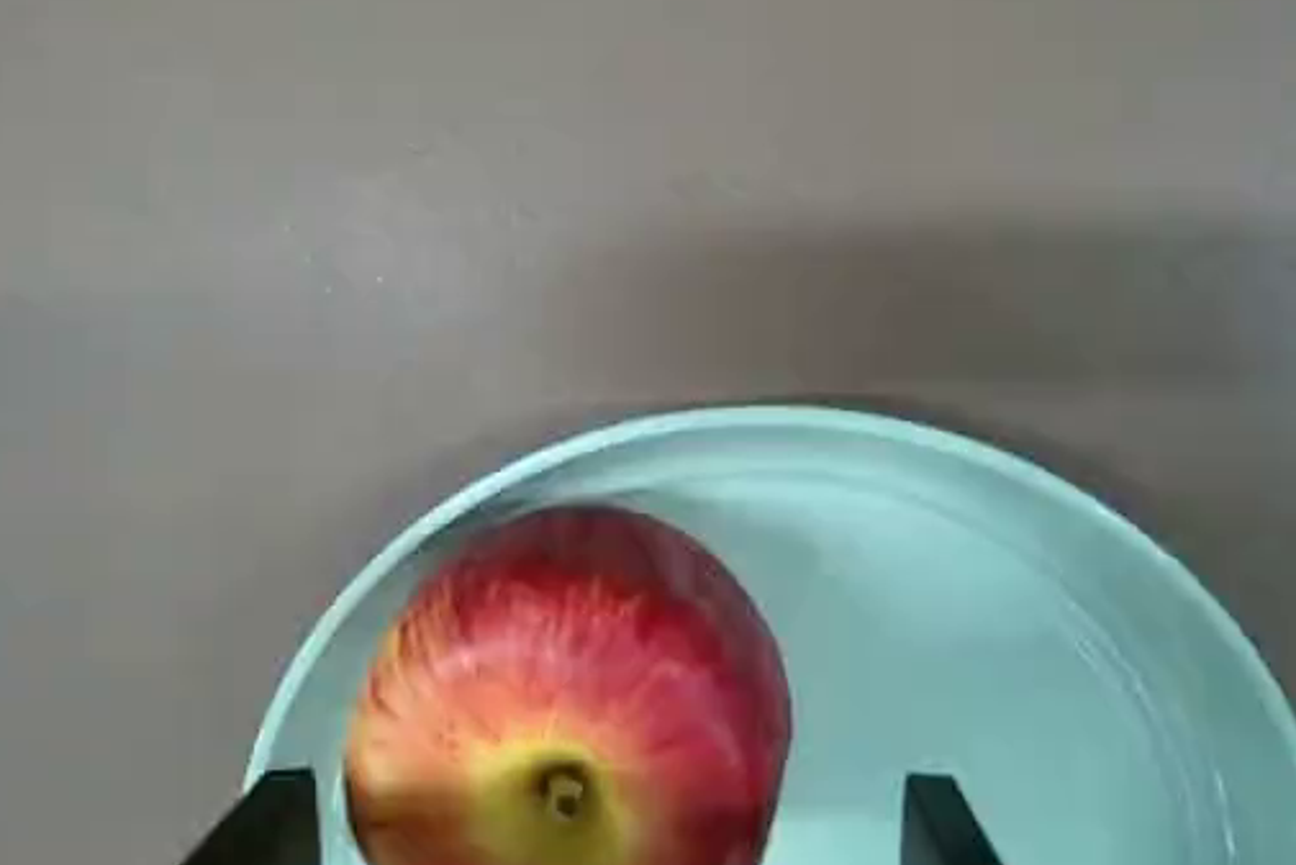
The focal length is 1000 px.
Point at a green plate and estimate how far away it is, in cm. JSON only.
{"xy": [981, 630], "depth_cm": 18.3}
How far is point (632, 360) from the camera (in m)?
0.191
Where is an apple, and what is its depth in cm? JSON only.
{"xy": [571, 735], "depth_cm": 13.9}
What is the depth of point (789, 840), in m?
0.193
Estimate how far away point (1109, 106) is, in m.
0.177
